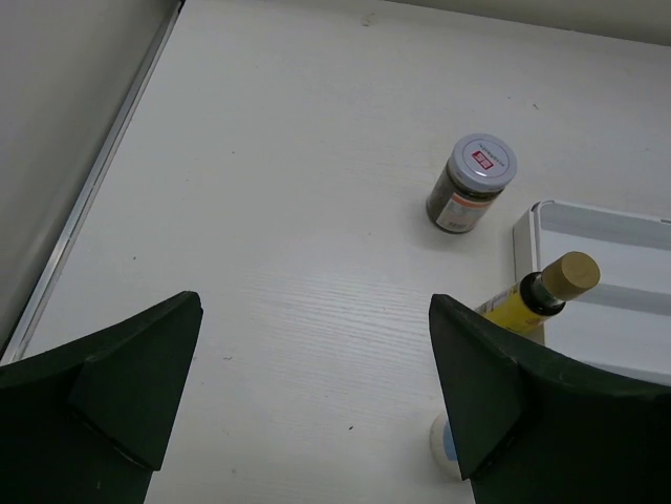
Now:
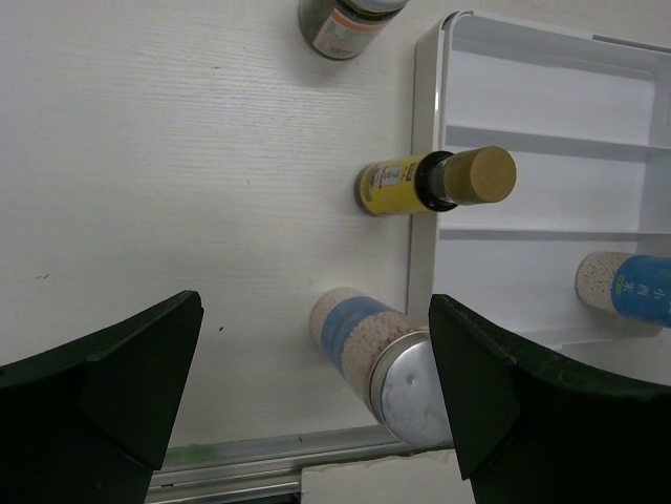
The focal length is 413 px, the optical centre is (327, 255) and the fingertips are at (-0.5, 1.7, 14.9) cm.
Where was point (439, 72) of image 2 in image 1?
[533, 239]
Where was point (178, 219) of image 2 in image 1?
[330, 331]
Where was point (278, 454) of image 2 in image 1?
out of view
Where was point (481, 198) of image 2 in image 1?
[577, 287]
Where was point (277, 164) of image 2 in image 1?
[407, 299]
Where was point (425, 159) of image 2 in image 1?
[525, 278]
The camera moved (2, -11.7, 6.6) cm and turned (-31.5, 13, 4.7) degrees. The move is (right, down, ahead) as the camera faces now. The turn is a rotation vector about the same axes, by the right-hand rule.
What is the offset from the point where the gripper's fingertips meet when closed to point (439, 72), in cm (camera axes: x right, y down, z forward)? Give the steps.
In image 1: (533, 239)
Lens distortion: small
Corrected for the turn = (533, 239) rotated by (31.5, -13, -4.7) degrees = (441, -24)
Parallax in y = -24 − 72 = -96 px
Pixels from centre = -24 − 255 = -279 px
Depth = (focal length × move down − pixels from centre × move ahead) ÷ parallax = (413 × (-11.7) − (-279) × 6.6) ÷ (-96) = (-4832.1 − (-1841.4)) ÷ (-96) = -2990.7 ÷ (-96) = 31.2 cm
Right of the camera = (x − centre x) × depth ÷ focal length = (439 − 327) × 31.2 ÷ 413 = 8.5 cm
Down from the camera = (y − centre y) × depth ÷ focal length = (72 − 255) × 31.2 ÷ 413 = -13.8 cm
From the fingertips = (right, down, depth) − fingertips = (8.5, -13.8, 31.2) − (-0.5, 1.7, 14.9) = (9.0, -15.5, 16.3) cm
Between the fingers? no
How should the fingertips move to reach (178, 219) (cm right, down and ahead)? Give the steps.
In image 1: (330, 331)
Lens distortion: small
Corrected for the turn = (330, 331) rotated by (31.5, -13, -4.7) degrees = (227, 98)
Parallax in y = 98 − 219 = -121 px
Pixels from centre = 98 − 255 = -157 px
Depth = (focal length × move down − pixels from centre × move ahead) ÷ parallax = (413 × (-11.7) − (-157) × 6.6) ÷ (-121) = (-4832.1 − (-1036.2)) ÷ (-121) = -3795.9 ÷ (-121) = 31.4 cm
Right of the camera = (x − centre x) × depth ÷ focal length = (178 − 327) × 31.4 ÷ 413 = -11.3 cm
Down from the camera = (y − centre y) × depth ÷ focal length = (219 − 255) × 31.4 ÷ 413 = -2.7 cm
From the fingertips = (right, down, depth) − fingertips = (-11.3, -2.7, 31.4) − (-0.5, 1.7, 14.9) = (-10.8, -4.4, 16.5) cm
Between the fingers? no
